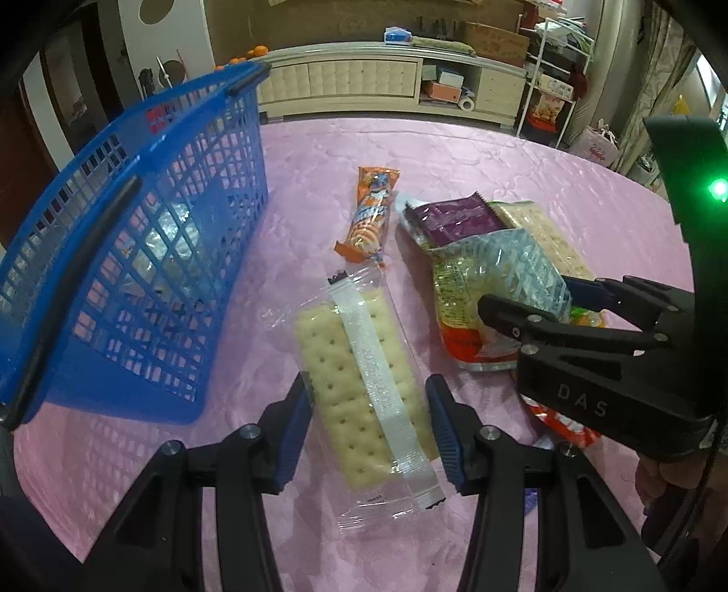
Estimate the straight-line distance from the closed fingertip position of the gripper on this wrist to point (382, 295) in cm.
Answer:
4.0

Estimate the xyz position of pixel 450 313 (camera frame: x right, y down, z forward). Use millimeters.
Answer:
(51, 5, 165)

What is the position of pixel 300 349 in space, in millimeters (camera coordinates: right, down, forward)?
(-29, 19, 118)

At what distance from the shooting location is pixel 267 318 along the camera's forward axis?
180mm

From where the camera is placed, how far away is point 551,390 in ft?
0.26

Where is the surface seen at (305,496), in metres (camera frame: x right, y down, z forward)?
(-0.035, 0.105, 0.126)

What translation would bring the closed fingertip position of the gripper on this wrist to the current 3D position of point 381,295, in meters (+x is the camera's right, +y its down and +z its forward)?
(0.007, -0.040, 0.003)

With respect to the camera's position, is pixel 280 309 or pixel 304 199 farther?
pixel 304 199

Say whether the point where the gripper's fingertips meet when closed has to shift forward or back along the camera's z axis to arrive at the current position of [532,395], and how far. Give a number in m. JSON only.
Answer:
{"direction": "back", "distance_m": 0.043}

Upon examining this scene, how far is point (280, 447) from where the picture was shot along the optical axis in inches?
2.81

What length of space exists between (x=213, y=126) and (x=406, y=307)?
0.16 m

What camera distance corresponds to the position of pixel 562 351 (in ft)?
0.27

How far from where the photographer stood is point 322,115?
4.108ft

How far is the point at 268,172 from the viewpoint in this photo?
269mm

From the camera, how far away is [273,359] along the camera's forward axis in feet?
0.55

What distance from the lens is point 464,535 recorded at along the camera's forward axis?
0.11 metres

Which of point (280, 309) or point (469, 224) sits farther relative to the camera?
point (469, 224)

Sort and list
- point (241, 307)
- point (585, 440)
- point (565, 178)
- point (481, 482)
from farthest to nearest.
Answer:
point (565, 178), point (241, 307), point (585, 440), point (481, 482)

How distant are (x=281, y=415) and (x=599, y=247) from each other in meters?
0.33

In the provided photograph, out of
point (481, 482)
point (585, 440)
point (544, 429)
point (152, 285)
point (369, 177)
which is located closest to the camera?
point (481, 482)

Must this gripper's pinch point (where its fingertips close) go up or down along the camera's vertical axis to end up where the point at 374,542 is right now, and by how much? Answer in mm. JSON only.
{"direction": "down", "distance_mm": 95}

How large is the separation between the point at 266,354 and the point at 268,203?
149 millimetres

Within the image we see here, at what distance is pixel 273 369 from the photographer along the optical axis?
16.3cm

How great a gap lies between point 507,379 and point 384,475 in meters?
0.10

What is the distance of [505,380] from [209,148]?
0.22m

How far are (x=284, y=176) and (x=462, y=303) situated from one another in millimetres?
221
